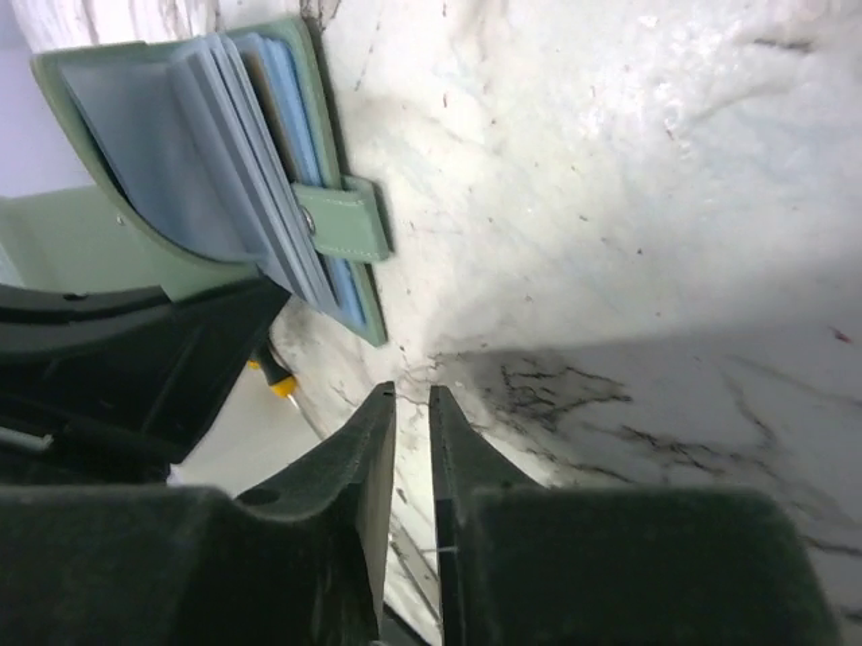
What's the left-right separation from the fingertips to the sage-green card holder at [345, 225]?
left: 2.0 cm
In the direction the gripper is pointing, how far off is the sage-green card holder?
4.1 cm
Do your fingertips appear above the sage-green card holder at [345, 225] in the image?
no
